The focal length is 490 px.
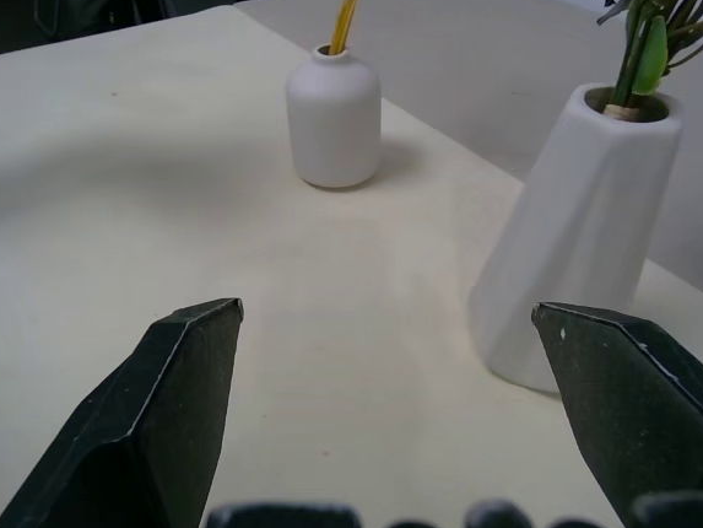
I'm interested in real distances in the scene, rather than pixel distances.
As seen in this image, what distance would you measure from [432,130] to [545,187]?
0.264 metres

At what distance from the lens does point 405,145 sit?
424 millimetres

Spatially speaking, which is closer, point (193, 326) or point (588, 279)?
point (193, 326)

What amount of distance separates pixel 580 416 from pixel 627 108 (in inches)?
5.59

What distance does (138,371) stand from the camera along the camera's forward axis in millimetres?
65

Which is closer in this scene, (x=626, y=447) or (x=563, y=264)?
(x=626, y=447)

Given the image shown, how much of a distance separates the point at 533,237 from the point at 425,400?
0.330 feet

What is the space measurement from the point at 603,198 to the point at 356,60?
21.4cm

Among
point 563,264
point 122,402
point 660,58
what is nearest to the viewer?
point 122,402

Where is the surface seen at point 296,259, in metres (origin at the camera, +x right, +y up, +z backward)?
(-0.037, 0.003, -0.325)

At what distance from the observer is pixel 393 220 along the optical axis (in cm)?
35.4

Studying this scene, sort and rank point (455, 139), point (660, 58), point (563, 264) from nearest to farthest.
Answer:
point (660, 58) → point (563, 264) → point (455, 139)

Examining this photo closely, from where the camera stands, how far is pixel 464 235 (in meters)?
0.343

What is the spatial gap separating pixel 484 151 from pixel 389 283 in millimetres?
178

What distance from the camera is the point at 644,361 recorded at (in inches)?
2.75

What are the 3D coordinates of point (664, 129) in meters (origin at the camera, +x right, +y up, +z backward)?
(0.110, 0.047, -0.169)

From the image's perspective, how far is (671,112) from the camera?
17.4 cm

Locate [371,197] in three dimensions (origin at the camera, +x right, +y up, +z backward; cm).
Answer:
(1.5, 5.1, -37.3)

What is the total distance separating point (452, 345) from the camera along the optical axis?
0.274m

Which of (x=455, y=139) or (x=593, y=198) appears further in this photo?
(x=455, y=139)

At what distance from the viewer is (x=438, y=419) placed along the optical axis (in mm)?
242

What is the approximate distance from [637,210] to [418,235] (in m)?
0.171

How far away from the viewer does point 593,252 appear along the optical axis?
0.193m
